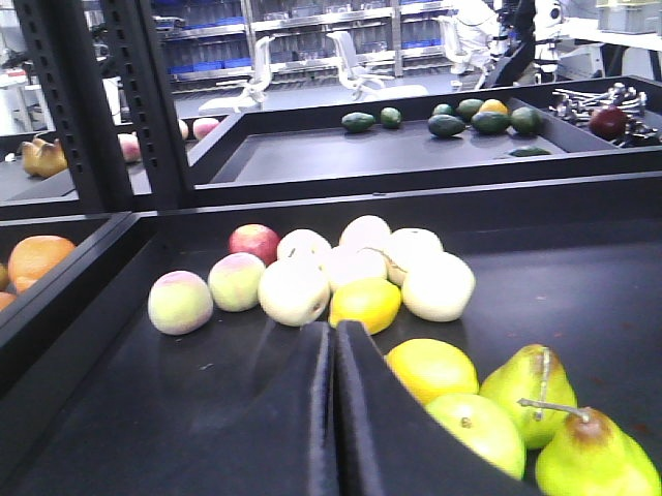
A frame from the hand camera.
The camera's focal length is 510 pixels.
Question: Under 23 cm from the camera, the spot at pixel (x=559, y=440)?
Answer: no

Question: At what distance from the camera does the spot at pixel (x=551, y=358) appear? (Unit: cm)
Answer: 40.8 cm

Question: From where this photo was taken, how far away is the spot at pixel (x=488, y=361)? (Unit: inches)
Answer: 21.1 in

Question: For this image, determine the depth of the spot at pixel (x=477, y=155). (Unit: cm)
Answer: 120.1 cm

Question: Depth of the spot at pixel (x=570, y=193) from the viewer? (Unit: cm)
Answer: 79.3 cm

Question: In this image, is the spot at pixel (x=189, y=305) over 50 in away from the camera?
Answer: no

